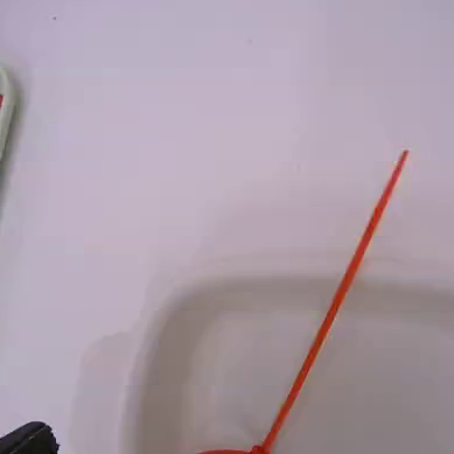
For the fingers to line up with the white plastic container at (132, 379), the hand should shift 6.4 centimetres left.
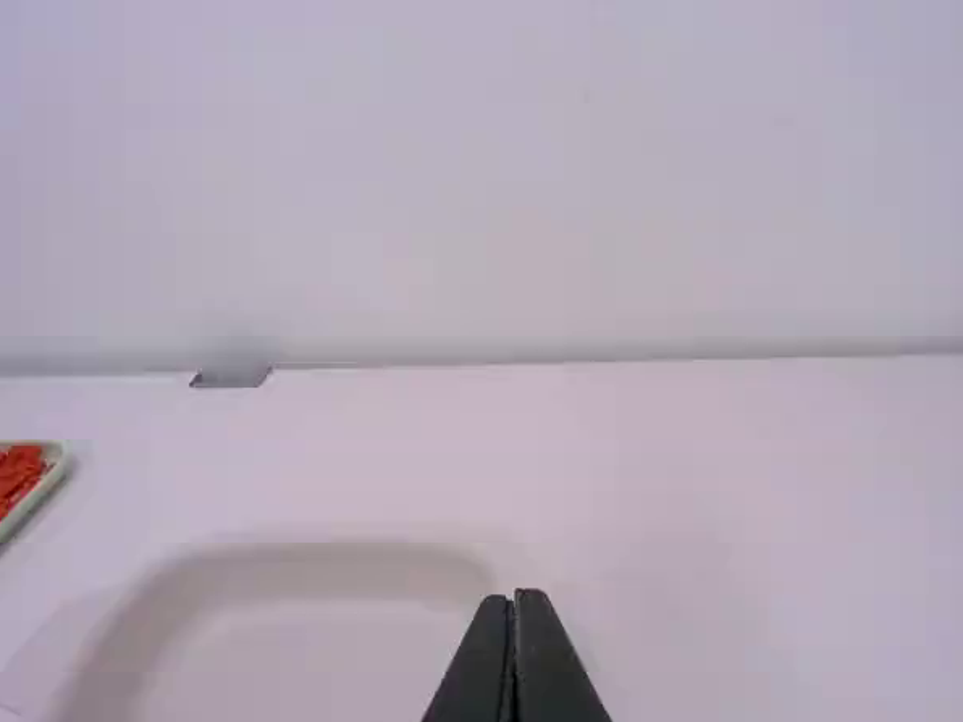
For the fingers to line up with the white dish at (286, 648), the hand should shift 11.5 centimetres left.
